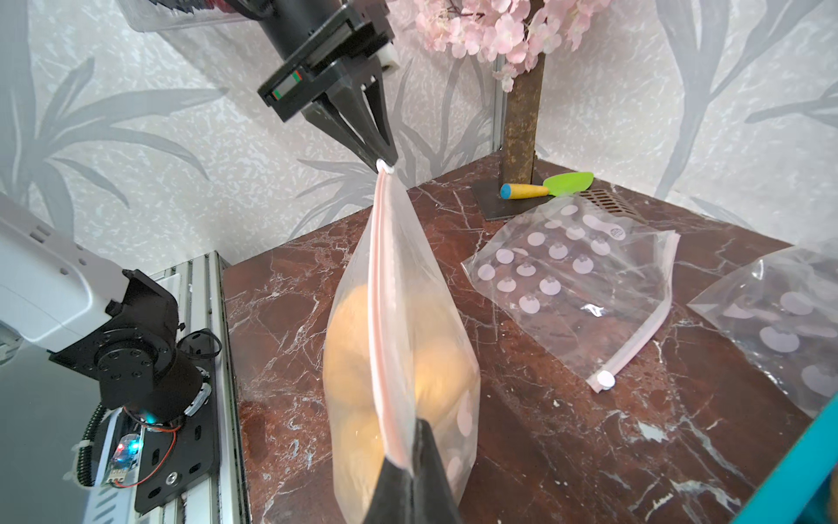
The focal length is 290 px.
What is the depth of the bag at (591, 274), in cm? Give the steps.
Actual size ≈ 22.9 cm
Opposite edges: (520, 215), (656, 329)
Size in the image = √((656 − 520)² + (329 − 215)²) = 177 px
Distance = focal length × actual size ÷ size in the image = 290 × 22.9 ÷ 177 = 37.5 cm
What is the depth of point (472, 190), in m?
0.618
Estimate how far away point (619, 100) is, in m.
0.532
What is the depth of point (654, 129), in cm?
50.5
